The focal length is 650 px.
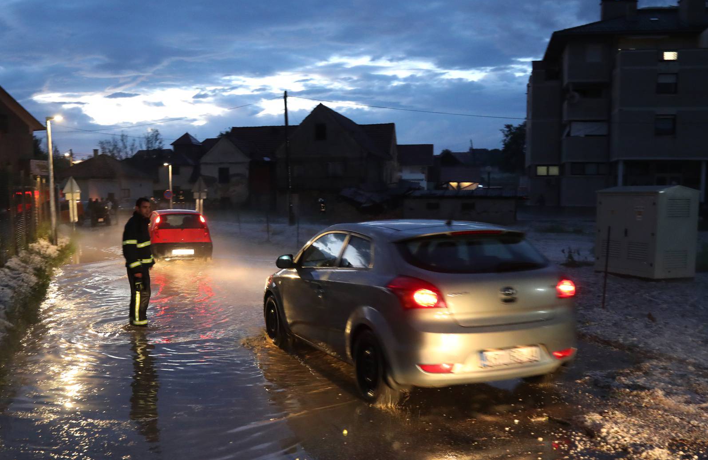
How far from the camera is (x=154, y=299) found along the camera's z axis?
1155 cm

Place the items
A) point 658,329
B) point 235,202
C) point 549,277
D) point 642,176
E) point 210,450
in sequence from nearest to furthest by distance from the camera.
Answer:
point 210,450, point 549,277, point 658,329, point 642,176, point 235,202

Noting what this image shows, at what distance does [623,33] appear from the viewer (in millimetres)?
42897

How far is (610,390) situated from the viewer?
5.83 meters

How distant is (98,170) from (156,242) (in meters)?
63.9

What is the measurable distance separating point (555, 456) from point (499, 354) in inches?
36.0

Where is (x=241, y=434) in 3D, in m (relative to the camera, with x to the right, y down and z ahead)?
(-0.84, 1.54, 4.84)

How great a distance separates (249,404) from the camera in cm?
559

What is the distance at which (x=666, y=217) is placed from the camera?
37.4 ft

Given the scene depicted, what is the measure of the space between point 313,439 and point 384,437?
20.7 inches

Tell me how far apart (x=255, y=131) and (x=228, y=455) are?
203 feet

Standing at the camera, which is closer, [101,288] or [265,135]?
[101,288]

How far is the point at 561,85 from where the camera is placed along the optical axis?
47840mm

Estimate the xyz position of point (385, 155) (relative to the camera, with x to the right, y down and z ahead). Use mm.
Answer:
(2757, -6593, 57852)

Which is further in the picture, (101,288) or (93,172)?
(93,172)

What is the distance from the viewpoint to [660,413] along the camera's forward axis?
515 centimetres

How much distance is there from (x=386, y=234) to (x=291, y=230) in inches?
1047

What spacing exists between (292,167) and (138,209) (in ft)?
152

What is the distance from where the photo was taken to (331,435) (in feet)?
15.7

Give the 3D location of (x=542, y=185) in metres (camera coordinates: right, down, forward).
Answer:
(13.93, -3.28, 48.19)

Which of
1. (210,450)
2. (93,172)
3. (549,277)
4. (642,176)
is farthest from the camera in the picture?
(93,172)

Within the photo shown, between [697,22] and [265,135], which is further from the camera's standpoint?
[265,135]

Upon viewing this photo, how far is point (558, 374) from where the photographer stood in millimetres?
6136
